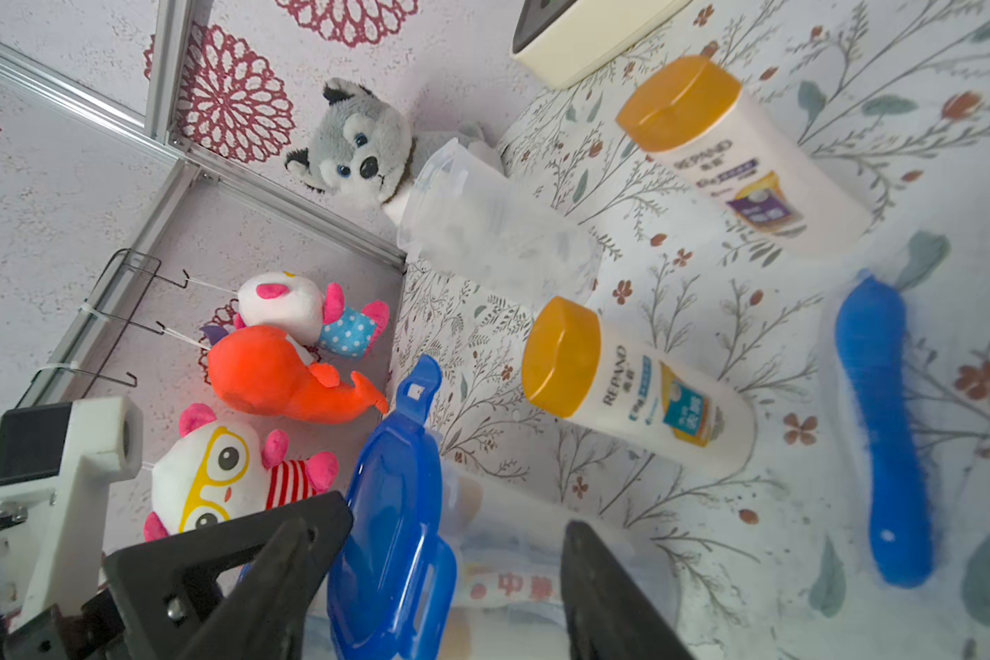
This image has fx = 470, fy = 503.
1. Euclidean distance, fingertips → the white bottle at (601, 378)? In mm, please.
108 mm
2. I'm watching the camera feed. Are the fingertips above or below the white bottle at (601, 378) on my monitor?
below
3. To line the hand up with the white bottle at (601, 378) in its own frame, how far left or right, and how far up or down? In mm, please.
right: 63 mm / down: 23 mm
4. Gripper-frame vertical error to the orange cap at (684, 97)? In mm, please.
up: 69 mm
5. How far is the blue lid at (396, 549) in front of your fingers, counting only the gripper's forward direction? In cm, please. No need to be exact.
4 cm
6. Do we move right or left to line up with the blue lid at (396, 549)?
left
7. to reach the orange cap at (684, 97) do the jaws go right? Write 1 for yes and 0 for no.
1
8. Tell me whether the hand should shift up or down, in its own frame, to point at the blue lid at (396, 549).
down
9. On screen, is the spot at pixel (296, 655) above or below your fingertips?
below
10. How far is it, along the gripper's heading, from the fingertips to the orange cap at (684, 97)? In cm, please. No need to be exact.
12 cm
